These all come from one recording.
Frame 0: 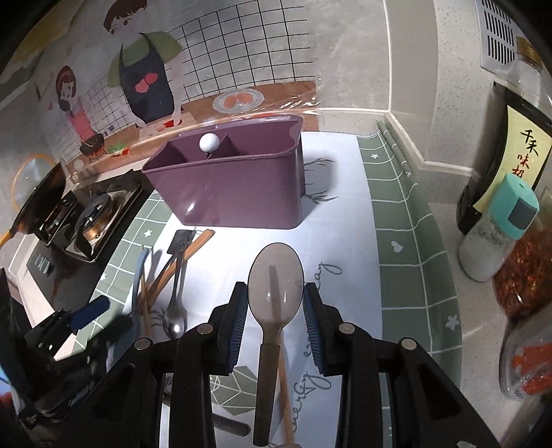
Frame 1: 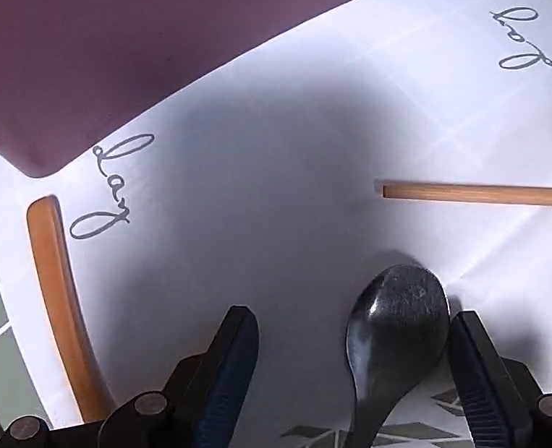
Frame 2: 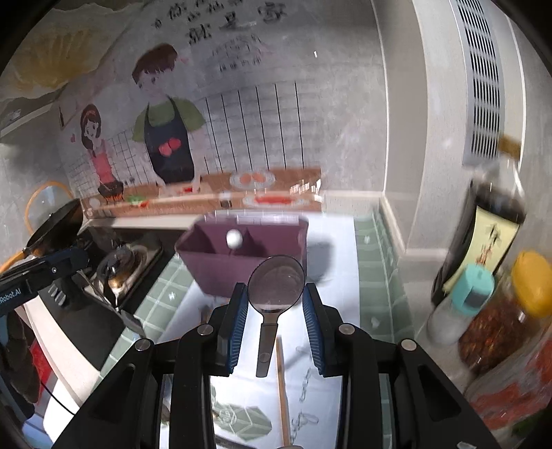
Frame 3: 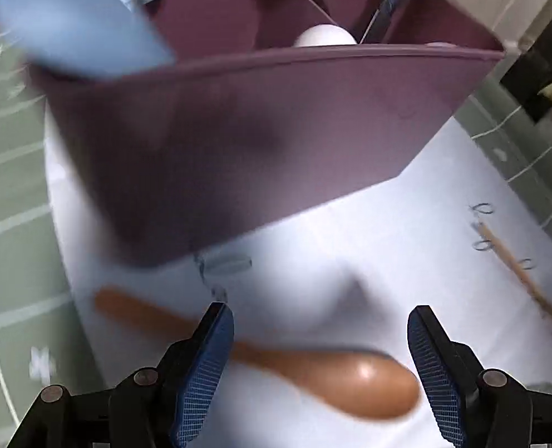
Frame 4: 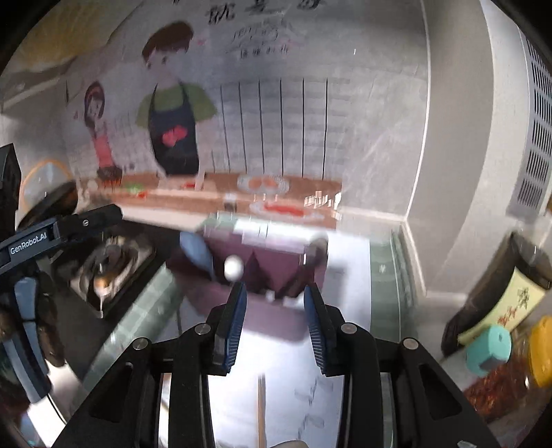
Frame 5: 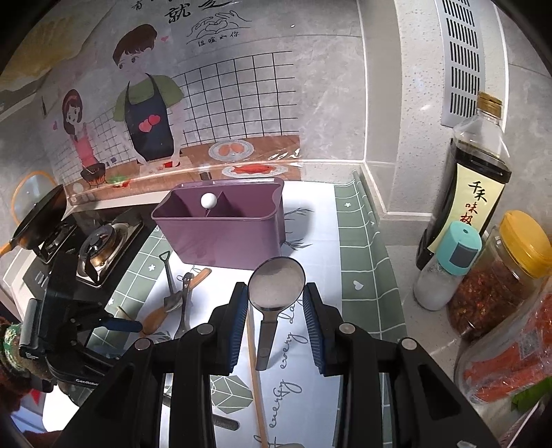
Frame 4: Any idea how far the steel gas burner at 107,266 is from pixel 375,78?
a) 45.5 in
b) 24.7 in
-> b
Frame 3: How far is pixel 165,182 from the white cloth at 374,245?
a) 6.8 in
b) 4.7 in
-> b
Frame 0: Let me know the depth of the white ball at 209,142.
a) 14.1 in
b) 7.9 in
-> b
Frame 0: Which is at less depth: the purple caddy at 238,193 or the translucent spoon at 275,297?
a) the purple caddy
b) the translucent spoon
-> b
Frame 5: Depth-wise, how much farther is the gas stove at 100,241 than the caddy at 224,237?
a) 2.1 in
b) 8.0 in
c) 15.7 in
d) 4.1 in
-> d
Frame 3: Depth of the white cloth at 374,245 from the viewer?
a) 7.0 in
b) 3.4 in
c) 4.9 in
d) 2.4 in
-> a
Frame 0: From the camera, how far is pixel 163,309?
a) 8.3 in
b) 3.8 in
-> a
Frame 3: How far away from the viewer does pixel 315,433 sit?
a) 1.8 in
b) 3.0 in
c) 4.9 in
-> c
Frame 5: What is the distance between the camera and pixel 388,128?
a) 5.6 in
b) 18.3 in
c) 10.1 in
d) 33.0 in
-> c
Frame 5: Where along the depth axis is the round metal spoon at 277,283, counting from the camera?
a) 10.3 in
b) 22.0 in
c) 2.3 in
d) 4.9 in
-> d
